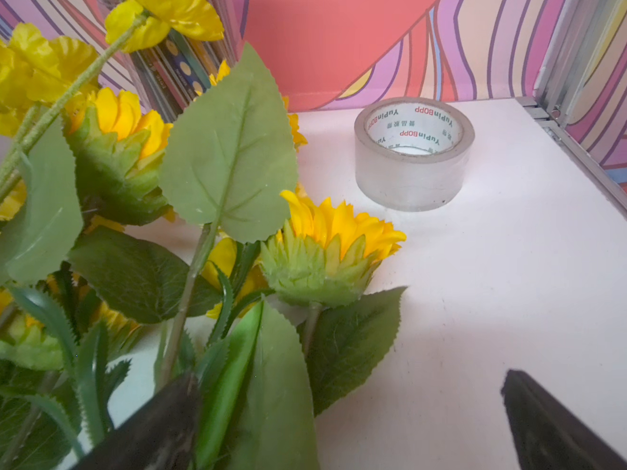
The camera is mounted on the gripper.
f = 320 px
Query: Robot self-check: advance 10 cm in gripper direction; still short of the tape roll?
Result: yes
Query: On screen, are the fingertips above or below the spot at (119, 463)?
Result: above
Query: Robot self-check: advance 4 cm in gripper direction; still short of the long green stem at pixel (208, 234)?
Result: yes
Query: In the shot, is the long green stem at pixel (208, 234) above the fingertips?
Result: yes
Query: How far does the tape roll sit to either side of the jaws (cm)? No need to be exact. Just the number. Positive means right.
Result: +6
